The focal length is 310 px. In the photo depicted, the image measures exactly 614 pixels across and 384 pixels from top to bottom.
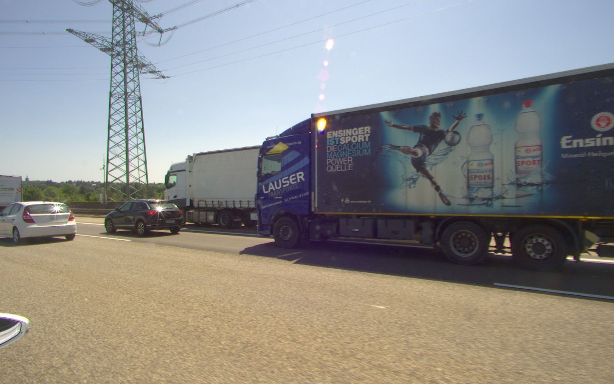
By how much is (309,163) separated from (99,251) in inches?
266

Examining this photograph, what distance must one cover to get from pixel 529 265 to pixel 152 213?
1298cm

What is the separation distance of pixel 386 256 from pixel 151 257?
6.26 meters

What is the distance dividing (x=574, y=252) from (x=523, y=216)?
1.48 metres

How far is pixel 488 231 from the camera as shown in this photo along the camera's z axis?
7.34 metres

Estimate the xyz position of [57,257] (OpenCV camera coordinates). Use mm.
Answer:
(-6719, 1530, 8454)

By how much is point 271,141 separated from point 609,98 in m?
8.15

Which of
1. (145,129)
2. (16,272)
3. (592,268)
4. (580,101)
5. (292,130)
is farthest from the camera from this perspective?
(145,129)

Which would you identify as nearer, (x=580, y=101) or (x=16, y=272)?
(x=580, y=101)

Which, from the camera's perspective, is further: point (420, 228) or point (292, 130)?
point (292, 130)

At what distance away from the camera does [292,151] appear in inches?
386

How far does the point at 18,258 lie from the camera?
820 centimetres

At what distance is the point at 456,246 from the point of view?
748 centimetres

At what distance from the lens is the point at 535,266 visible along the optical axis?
6542 mm

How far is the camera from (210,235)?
13638 mm

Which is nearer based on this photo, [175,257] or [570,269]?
[570,269]

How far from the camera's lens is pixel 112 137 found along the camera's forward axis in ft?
239

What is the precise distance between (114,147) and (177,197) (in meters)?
68.4

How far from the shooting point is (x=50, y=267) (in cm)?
710

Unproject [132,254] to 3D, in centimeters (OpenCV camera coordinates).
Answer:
(-487, 153, 875)

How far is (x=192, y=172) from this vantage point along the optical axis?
17.8m

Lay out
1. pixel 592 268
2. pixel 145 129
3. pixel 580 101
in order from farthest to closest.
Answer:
pixel 145 129, pixel 592 268, pixel 580 101

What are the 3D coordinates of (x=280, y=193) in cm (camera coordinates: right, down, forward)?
(-84, -12, 994)
